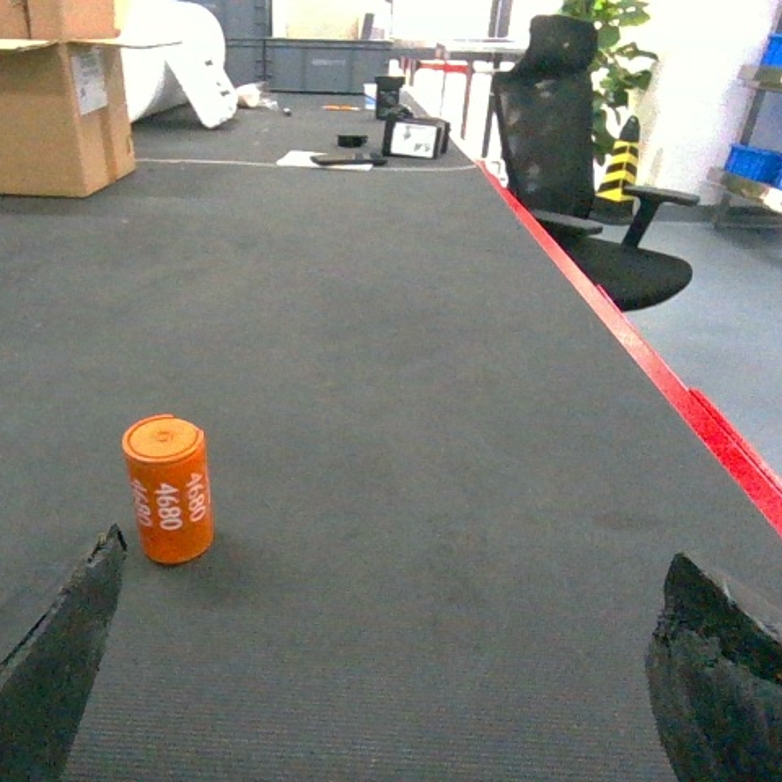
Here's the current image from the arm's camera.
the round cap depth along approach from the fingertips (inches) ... 9.2
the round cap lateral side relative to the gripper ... left
